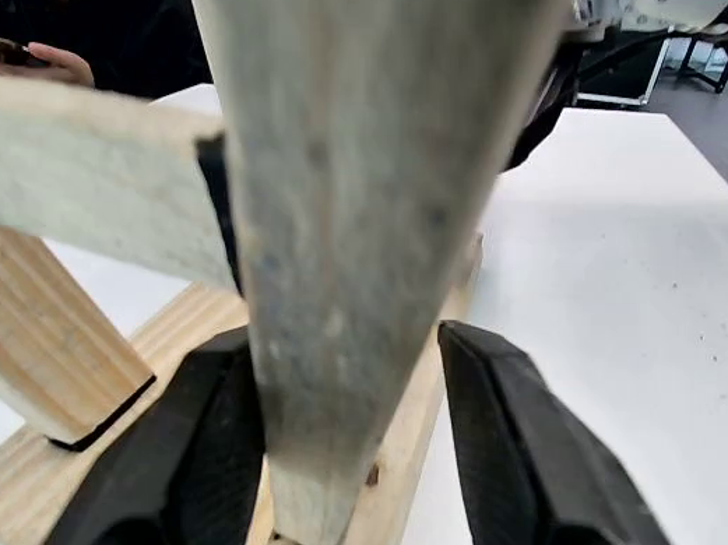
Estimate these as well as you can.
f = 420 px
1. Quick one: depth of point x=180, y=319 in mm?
210 mm.
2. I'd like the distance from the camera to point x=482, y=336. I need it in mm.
83 mm.
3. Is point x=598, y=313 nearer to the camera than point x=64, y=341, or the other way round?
Point x=64, y=341.
